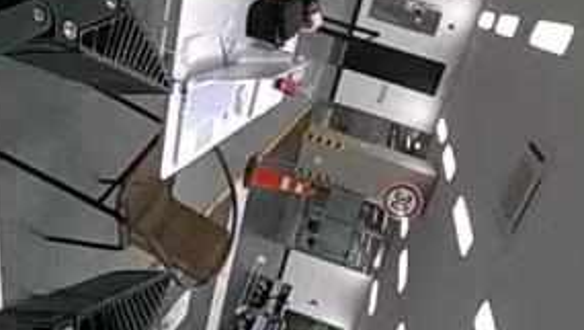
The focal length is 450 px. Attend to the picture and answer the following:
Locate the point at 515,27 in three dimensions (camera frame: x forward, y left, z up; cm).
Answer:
(621.7, -320.7, 197.3)

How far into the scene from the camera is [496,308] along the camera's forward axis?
147.26 inches

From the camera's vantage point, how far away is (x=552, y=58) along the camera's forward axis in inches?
173.58

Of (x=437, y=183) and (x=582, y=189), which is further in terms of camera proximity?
(x=437, y=183)

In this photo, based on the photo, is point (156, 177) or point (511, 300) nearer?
point (156, 177)

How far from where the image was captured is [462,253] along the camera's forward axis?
16.956 ft

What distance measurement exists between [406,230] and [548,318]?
6.269m

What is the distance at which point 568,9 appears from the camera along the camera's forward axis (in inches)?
173.40

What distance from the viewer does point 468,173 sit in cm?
610.9

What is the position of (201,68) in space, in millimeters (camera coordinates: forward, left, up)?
(1184, 232, 250)

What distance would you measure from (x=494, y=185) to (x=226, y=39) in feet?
14.404

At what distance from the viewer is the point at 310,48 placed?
688.3cm

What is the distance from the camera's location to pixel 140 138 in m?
2.523

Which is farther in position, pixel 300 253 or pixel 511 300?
pixel 300 253

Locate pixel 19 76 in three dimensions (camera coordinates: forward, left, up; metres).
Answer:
(1.613, 0.947, 0.306)

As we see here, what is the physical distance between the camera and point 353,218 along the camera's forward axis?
1029.7 centimetres

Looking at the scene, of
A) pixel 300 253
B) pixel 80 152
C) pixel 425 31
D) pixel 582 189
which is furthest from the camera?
pixel 300 253

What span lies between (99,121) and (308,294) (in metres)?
8.751

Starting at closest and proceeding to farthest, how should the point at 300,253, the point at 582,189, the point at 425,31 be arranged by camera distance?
the point at 582,189 → the point at 425,31 → the point at 300,253

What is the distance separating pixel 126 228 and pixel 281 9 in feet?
3.175

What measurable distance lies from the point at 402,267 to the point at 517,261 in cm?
477.2

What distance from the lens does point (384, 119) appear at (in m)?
9.726

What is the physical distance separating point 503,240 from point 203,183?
2.846 m
